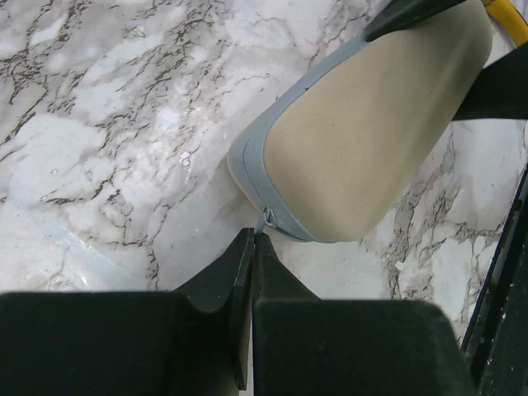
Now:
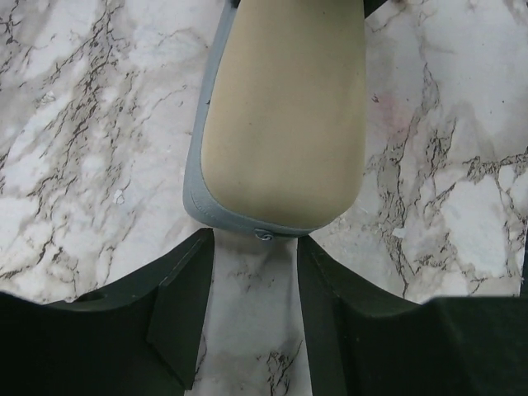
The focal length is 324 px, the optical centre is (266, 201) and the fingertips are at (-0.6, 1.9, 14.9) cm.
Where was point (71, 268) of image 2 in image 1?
[124, 214]
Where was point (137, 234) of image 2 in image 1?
[194, 200]
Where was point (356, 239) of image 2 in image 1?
[369, 262]
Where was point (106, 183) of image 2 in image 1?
[176, 141]
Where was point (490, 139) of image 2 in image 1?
[477, 211]
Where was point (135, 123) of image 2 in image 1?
[216, 92]
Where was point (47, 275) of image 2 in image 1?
[99, 213]
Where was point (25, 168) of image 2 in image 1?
[99, 97]
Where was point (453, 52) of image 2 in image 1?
[472, 131]
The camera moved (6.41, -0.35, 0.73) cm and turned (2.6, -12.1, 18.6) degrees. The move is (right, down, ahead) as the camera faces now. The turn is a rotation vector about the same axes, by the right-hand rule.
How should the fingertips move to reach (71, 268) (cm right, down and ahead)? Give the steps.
Match in image 1: (124, 214)
Lens distortion: small
Without the rotation = (124, 214) rotated by (-2.6, 12.1, -18.6) degrees = (211, 259)
Shift in x = 211 - 71 = 140 px
Pixels from centre = 211 - 266 = -55 px
Depth = (focal length · move right - pixels from centre · move ahead) / shift = (324 · 6.41 - (-55) · 0.73) / 140 = (2076.84 - (-40.15)) / 140 = 2116.99 / 140 = 15.1 cm
Right of the camera = (x - centre x) · depth / focal length = (71 - 266) · 15.1 / 324 = -9.1 cm
Down from the camera = (y - centre y) · depth / focal length = (268 - 201) · 15.1 / 324 = 3.1 cm
From the fingertips = (right, down, depth) - fingertips = (-9.1, 3.1, 15.1) - (-0.6, 1.9, 14.9) = (-8.5, 1.2, 0.2) cm
If I closed now, would that point be between the fingertips? no
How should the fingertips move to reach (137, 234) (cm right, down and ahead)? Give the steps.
Match in image 1: (194, 200)
Lens distortion: small
Without the rotation = (194, 200) rotated by (-2.6, 12.1, -18.6) degrees = (268, 226)
Shift in x = 268 - 137 = 131 px
Pixels from centre = 268 - 266 = 2 px
Depth = (focal length · move right - pixels from centre · move ahead) / shift = (324 · 6.41 - 2 · 0.73) / 131 = (2076.84 - 1.46) / 131 = 2075.38 / 131 = 15.8 cm
Right of the camera = (x - centre x) · depth / focal length = (137 - 266) · 15.8 / 324 = -6.3 cm
Down from the camera = (y - centre y) · depth / focal length = (234 - 201) · 15.8 / 324 = 1.6 cm
From the fingertips = (right, down, depth) - fingertips = (-6.3, 1.6, 15.8) - (-0.6, 1.9, 14.9) = (-5.7, -0.3, 0.9) cm
If I closed now, would that point be between the fingertips? no
